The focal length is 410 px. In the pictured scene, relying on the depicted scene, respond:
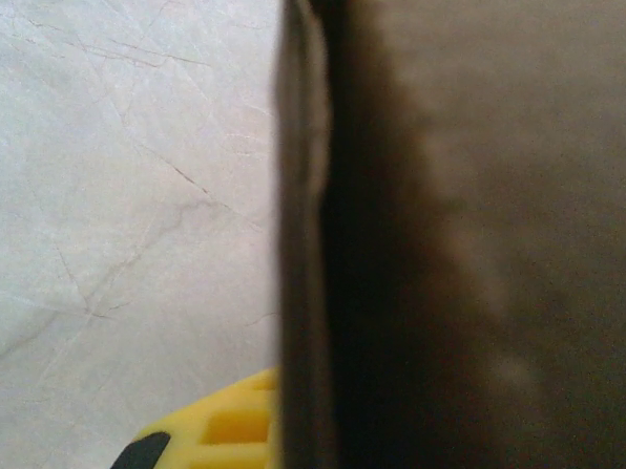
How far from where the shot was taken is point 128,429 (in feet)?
0.483

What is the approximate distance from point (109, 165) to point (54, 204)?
26 mm

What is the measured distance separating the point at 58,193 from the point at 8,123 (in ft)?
0.094

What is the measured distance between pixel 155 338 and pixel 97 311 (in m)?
0.025

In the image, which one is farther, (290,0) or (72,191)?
(290,0)

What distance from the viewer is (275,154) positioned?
0.220 meters

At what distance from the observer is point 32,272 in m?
0.136

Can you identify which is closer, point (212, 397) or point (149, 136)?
point (212, 397)

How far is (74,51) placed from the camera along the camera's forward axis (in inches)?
6.28

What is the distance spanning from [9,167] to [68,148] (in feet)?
0.068

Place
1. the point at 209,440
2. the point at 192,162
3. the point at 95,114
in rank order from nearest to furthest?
the point at 209,440 → the point at 95,114 → the point at 192,162

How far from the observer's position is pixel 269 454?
0.058 metres

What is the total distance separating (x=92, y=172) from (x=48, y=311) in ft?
0.176

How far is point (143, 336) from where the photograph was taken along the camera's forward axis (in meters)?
0.157

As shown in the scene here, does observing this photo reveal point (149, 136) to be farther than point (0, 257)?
Yes

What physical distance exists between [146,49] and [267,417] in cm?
17.3

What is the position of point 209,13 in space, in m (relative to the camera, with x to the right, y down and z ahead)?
(-0.053, -0.114, 0.209)

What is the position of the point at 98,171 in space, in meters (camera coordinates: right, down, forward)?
(-0.084, -0.025, 0.157)

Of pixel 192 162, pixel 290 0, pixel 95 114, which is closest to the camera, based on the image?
pixel 95 114

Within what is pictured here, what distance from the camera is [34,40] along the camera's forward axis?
150 millimetres

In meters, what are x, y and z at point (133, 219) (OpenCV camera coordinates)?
(-0.072, -0.006, 0.163)

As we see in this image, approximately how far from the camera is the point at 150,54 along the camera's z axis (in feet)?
0.596

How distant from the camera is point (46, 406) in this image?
0.434 feet
